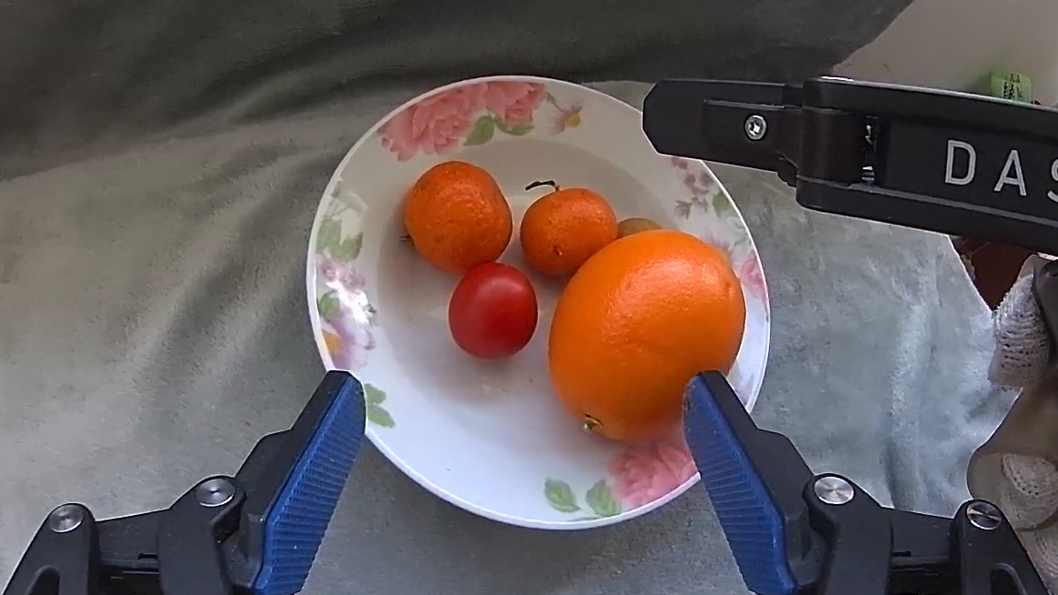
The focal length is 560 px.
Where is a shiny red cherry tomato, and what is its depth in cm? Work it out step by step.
Location: (493, 311)
Endpoints: (494, 263), (494, 359)
Size in the image = 359 - 263 = 96 px
Physical size ≈ 3.3 cm
Distance = focal length * physical size / size in the image = 560 * 3.3 / 96 = 19.2 cm
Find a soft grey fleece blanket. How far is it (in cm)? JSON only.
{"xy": [82, 357], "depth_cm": 15.9}
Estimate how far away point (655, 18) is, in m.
0.28
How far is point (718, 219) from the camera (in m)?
0.23
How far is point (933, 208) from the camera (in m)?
0.06
